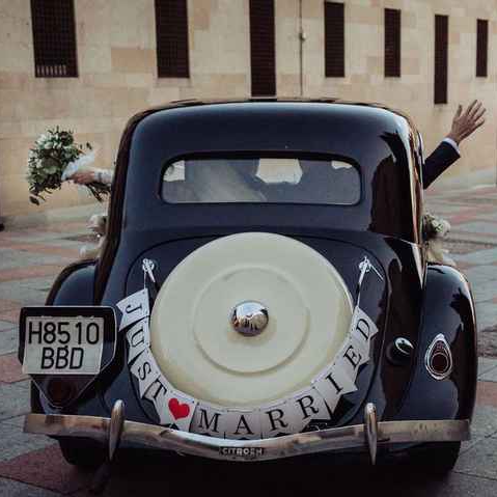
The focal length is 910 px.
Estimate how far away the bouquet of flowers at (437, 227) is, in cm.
510.2
